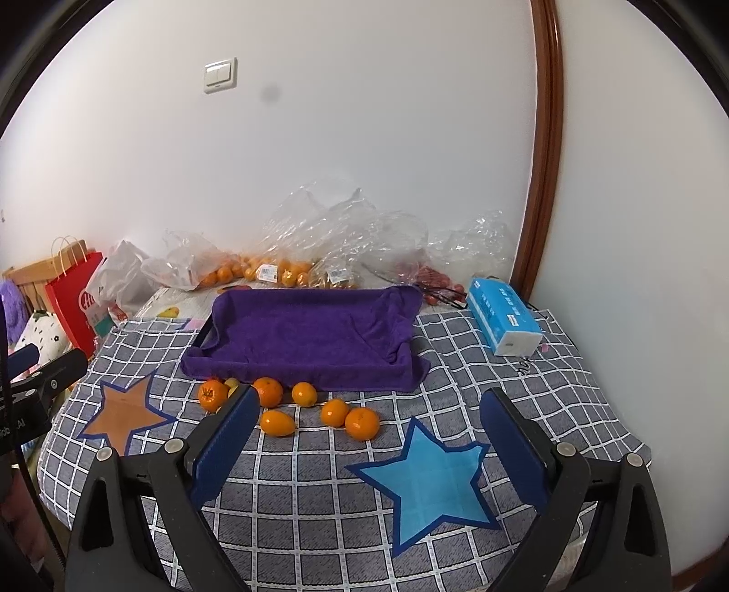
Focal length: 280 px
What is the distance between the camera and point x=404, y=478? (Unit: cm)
25.7 cm
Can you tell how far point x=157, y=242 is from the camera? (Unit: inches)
24.5 in
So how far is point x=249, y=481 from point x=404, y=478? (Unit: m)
0.165 m
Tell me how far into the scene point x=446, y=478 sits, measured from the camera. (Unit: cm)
25.6 cm
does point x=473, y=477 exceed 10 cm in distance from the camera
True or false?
True
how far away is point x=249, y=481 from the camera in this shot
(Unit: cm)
23.8 cm
